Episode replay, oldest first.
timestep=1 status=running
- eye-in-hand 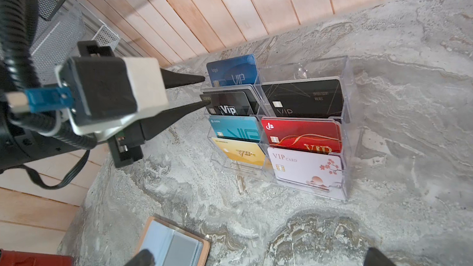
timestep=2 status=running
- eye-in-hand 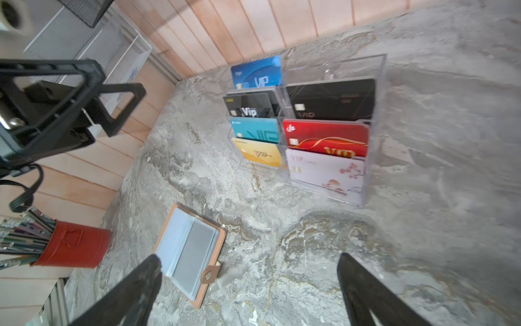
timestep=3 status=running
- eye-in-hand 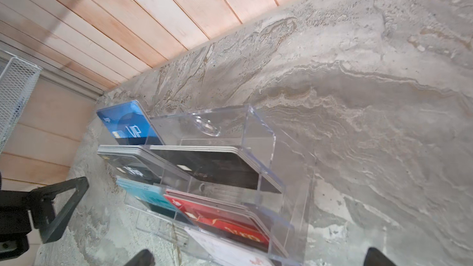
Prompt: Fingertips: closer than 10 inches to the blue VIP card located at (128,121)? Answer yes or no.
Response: Yes

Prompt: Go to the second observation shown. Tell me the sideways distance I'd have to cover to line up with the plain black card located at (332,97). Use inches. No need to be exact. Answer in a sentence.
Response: My estimate is 3 inches to the right.

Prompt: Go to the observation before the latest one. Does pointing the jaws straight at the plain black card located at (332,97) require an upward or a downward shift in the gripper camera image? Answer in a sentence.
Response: It has to go up to point at the plain black card located at (332,97).

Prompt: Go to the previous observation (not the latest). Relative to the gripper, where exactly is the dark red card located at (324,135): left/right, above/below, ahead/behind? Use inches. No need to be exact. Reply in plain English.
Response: 3 inches to the right, 1 inch up and 5 inches forward in the hand's frame.

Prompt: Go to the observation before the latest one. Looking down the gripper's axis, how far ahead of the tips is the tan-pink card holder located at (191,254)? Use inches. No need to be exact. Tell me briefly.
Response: 5 inches forward.

